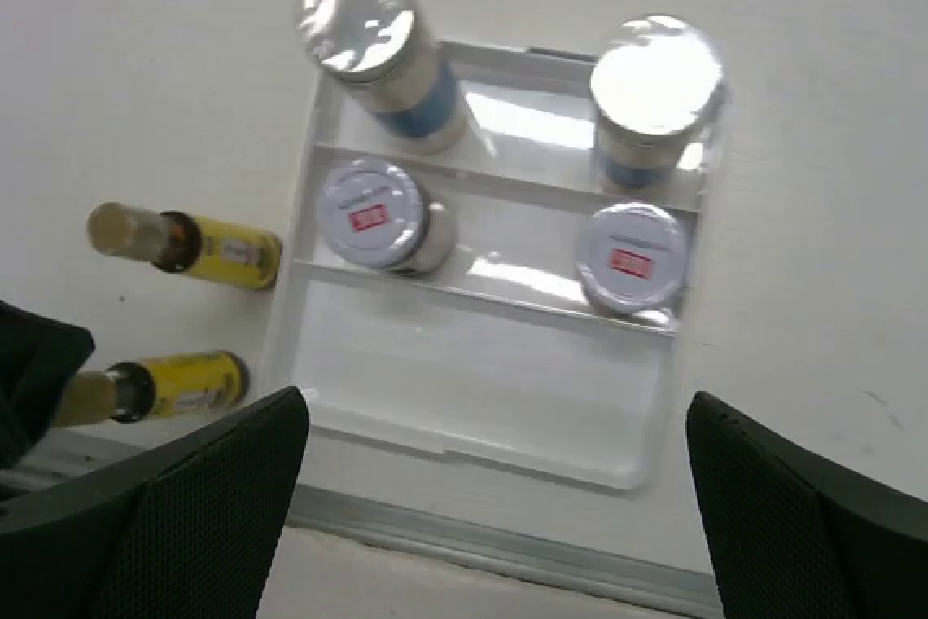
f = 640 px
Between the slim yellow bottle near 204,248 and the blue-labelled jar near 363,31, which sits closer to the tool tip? The blue-labelled jar
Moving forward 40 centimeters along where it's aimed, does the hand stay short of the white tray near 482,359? No
